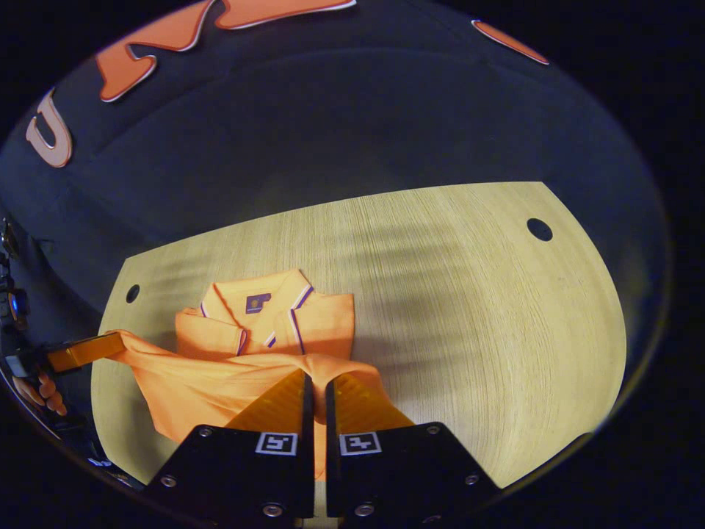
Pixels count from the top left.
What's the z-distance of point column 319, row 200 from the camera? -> 40.2 centimetres.
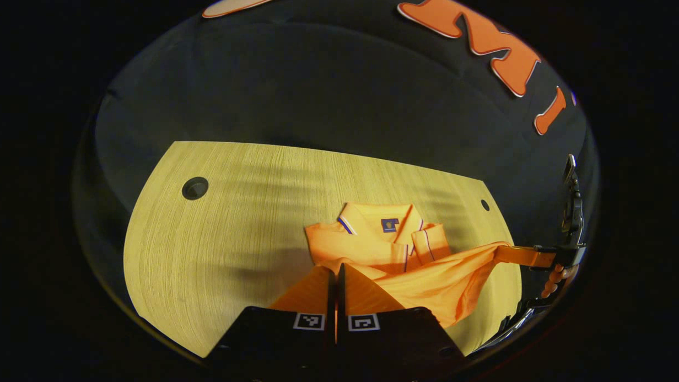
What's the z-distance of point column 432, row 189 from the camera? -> 45.8 centimetres.
